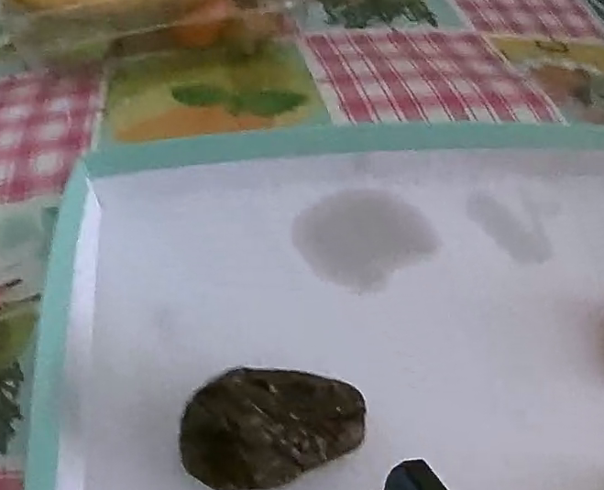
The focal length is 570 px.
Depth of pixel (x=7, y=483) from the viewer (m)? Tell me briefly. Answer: Seen from the camera, pixel (x=7, y=483) lies at a depth of 0.160 m.
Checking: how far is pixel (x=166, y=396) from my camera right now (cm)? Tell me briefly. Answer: The camera sees pixel (x=166, y=396) at a depth of 18.1 cm.
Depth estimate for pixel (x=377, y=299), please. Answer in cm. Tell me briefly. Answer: Looking through the camera, pixel (x=377, y=299) is about 20.7 cm away.
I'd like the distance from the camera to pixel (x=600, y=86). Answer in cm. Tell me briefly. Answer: From the viewpoint of this photo, pixel (x=600, y=86) is 31.4 cm away.
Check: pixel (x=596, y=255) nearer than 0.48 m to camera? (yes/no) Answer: yes
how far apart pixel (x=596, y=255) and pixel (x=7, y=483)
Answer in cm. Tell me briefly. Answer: The 3D distance between pixel (x=596, y=255) and pixel (x=7, y=483) comes to 25.3 cm.
